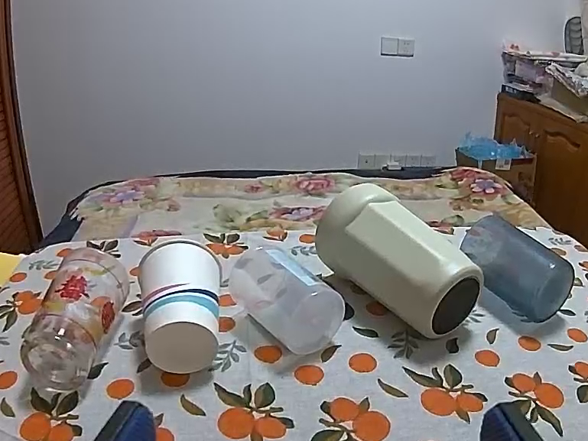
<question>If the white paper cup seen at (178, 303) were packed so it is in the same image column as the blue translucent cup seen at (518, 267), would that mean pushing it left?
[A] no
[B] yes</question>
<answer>[A]</answer>
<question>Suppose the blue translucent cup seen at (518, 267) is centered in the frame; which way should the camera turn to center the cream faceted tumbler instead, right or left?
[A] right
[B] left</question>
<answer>[B]</answer>
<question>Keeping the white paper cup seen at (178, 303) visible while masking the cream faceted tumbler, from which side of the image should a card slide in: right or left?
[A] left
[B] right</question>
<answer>[B]</answer>
